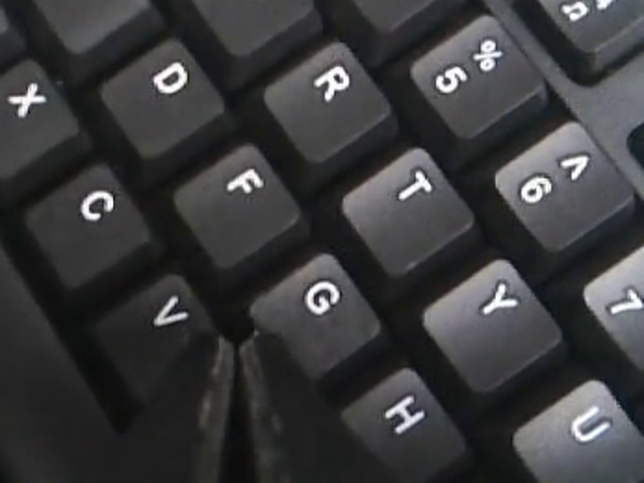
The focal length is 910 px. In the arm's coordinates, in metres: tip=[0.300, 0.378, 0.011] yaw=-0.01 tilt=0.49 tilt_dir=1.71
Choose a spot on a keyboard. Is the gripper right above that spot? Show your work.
Keyboard: pixel (69, 82)
Going straight down, the gripper lands at: (236, 446)
Gap right in the image ≈ -0.026 m
Gap up in the image ≈ 0.052 m
Image right, in the arm's axes = (cos(yaw), sin(yaw)) = (cos(-0.01), sin(-0.01)) = (1.000, -0.010)
Image up, in the arm's axes = (-sin(yaw), cos(yaw)) = (0.010, 1.000)
Move = gap right × image right + gap up × image up = -0.026 × (1.000, -0.010) + 0.052 × (0.010, 1.000) = (-0.025, 0.052) m
Target = tip + move = (0.300, 0.378) + (-0.025, 0.052) = (0.275, 0.430) m
Distance to move = √((-0.025)² + 0.052²) = 0.058 m
Lined up (within 0.02 m)? 0.058 ≥ 0.02, so no
